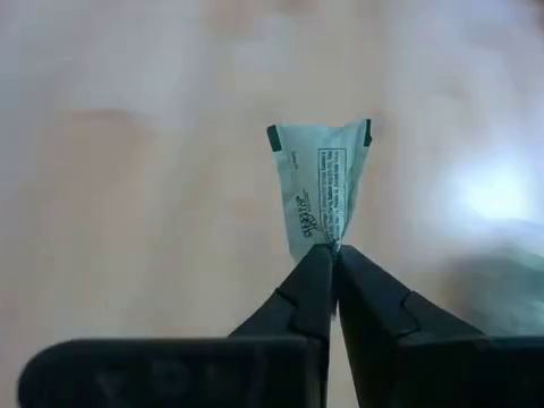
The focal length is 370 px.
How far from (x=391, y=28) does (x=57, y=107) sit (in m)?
0.276

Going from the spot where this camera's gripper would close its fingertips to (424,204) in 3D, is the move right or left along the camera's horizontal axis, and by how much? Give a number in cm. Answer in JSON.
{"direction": "right", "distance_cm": 8.8}

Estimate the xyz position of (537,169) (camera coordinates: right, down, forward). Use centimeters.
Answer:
(24.7, -3.2, 32.0)

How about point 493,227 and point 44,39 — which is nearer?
point 44,39

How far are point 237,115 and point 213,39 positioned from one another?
0.195 feet

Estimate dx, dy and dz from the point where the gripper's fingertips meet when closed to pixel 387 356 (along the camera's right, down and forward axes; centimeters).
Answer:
(0.0, 0.9, -4.3)

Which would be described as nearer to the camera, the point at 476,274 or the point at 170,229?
the point at 170,229

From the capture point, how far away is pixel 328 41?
286 mm

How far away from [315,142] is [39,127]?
148 mm

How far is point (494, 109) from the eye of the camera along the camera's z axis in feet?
1.098

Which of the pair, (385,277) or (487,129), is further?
(487,129)

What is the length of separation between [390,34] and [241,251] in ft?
0.816

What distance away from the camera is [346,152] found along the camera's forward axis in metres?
0.107

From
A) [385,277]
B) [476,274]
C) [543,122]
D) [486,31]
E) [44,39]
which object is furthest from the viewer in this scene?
[486,31]

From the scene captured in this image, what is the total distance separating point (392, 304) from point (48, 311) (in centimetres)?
14.6

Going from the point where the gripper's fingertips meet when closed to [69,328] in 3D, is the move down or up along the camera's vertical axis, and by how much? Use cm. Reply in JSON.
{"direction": "down", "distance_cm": 3.3}

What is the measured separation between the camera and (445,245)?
24.5cm

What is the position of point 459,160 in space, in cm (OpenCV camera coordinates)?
(15.2, -3.5, 28.6)

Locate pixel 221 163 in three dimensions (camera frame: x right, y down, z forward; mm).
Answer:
(-28, -23, 212)

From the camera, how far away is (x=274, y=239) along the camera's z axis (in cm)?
20.4

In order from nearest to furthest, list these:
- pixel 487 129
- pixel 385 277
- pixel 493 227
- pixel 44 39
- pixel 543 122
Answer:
pixel 385 277
pixel 44 39
pixel 493 227
pixel 487 129
pixel 543 122

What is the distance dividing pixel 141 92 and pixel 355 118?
0.142 meters

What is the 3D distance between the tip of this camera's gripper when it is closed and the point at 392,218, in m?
0.144

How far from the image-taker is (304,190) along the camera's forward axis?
0.354ft

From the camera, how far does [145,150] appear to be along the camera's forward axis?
199 millimetres

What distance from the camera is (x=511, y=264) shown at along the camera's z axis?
0.721ft

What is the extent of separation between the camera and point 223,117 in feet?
0.737
